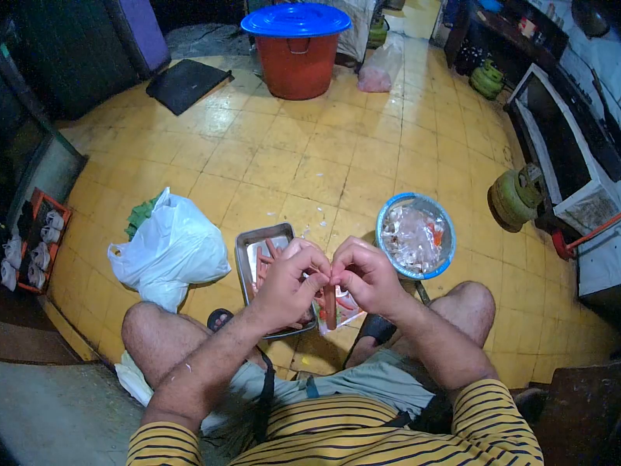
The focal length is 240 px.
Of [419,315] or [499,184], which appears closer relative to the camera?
[419,315]

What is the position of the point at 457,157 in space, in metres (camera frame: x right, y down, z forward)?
(0.716, -0.364, 0.974)

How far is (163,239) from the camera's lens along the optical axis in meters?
0.668

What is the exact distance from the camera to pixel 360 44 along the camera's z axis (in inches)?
38.31

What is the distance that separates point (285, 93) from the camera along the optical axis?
1024mm

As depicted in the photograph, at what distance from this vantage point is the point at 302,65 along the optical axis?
2.748ft

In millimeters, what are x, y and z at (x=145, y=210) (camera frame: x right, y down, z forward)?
(-607, -84, 733)

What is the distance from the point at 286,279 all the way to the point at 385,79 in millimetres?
1224

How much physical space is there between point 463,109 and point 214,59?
1.635m

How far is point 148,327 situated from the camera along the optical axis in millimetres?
302

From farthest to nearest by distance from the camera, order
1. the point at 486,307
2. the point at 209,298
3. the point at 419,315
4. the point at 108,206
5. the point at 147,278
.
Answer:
the point at 108,206 → the point at 209,298 → the point at 147,278 → the point at 486,307 → the point at 419,315

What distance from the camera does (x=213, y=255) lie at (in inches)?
27.48

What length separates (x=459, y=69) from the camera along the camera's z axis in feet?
3.976

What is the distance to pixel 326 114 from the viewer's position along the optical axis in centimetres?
104.3

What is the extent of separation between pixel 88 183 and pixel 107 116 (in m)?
0.604

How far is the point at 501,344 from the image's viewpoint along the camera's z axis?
68.4 centimetres

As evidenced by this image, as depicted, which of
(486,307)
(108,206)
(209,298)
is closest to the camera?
(486,307)

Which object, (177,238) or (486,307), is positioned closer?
(486,307)

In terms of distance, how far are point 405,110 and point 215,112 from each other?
975 mm

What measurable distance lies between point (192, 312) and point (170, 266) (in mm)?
193

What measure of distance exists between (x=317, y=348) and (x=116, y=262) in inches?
30.18

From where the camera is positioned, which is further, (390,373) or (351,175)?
(351,175)

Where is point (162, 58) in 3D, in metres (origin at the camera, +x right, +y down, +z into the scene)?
(-1.179, -1.406, 1.270)
